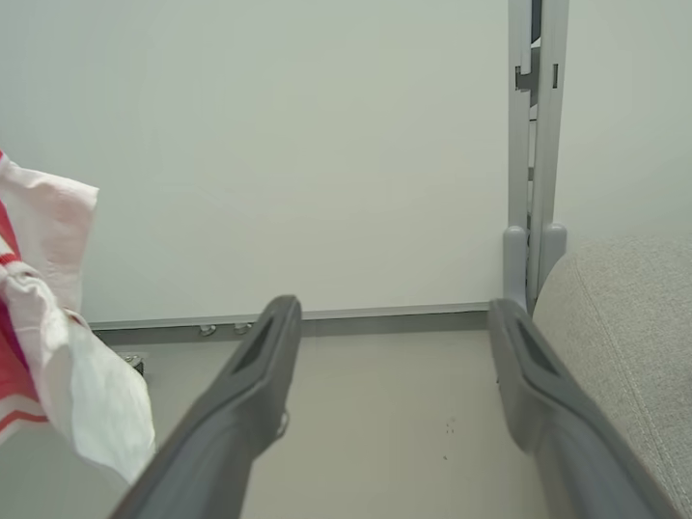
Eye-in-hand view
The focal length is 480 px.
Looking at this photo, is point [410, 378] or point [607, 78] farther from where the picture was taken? Point [410, 378]
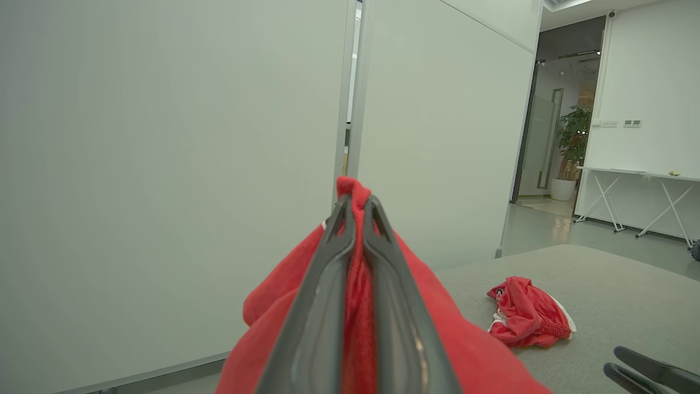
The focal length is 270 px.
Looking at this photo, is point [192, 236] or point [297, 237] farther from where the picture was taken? Point [297, 237]
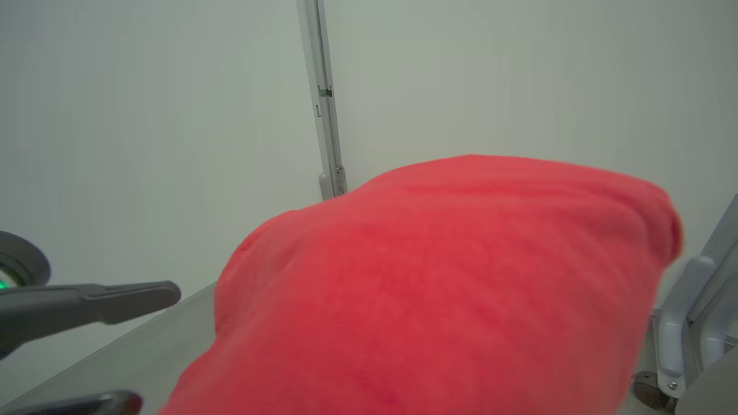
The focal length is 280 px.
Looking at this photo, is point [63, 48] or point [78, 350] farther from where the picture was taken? Point [78, 350]
